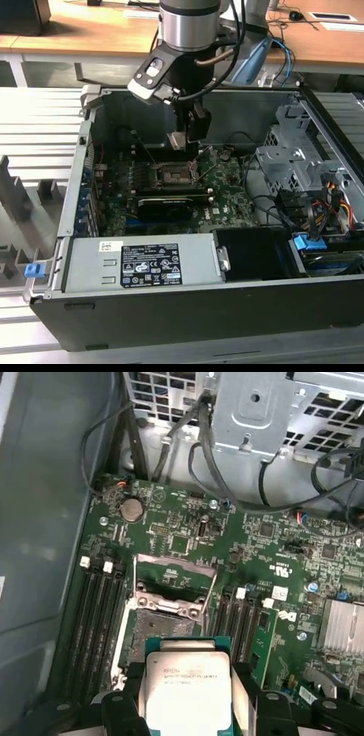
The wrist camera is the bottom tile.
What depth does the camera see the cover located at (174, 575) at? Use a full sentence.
The distance between the camera and the cover located at (174, 575) comes out to 0.270m.
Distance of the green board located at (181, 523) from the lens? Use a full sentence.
From where the picture was taken, the green board located at (181, 523) is about 0.274m away.
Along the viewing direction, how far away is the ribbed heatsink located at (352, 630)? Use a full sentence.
The range from the camera to the ribbed heatsink located at (352, 630) is 0.257m.
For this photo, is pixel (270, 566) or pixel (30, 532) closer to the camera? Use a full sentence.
Of the two, pixel (270, 566) and pixel (30, 532), the one nearest the camera is pixel (30, 532).
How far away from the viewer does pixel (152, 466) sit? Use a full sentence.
Along the camera's viewing axis, pixel (152, 466) is 0.294m out.
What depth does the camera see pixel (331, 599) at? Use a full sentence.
The distance between the lens and pixel (331, 599) is 0.269m.
